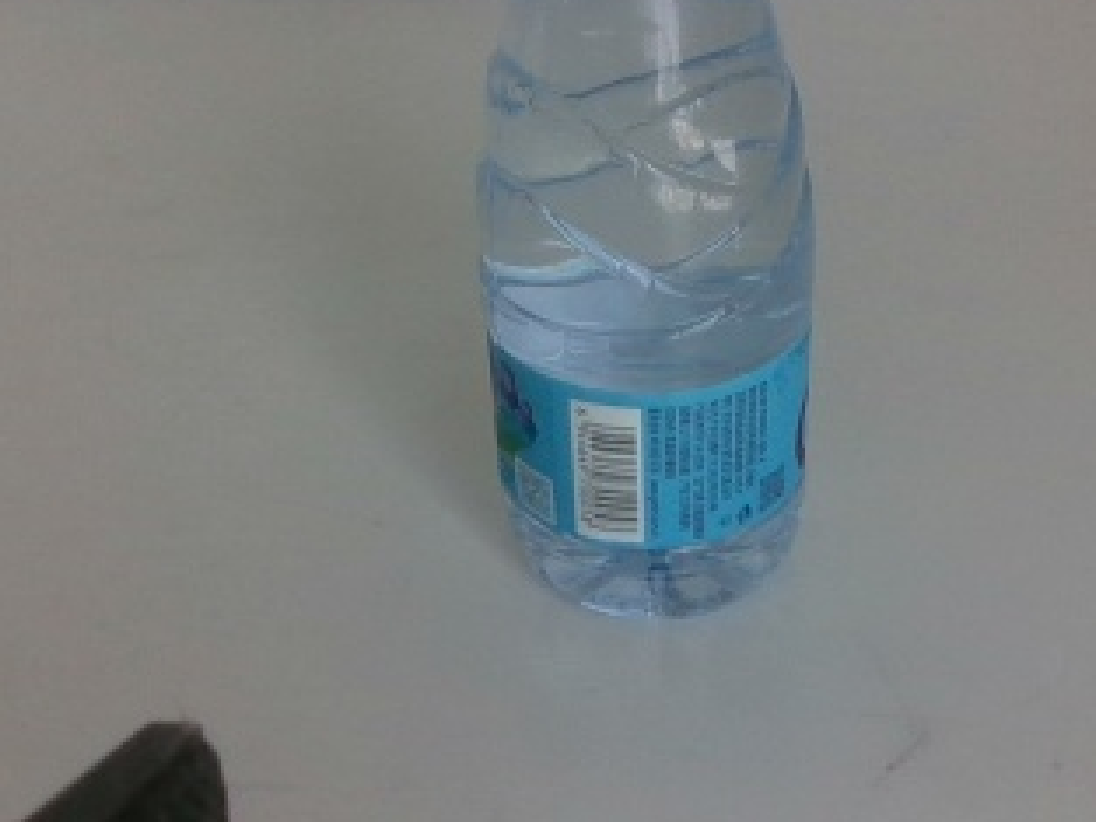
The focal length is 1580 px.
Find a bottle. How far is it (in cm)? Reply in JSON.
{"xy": [646, 180], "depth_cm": 26.9}
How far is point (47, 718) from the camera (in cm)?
31.1
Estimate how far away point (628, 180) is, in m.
0.269
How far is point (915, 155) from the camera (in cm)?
50.8
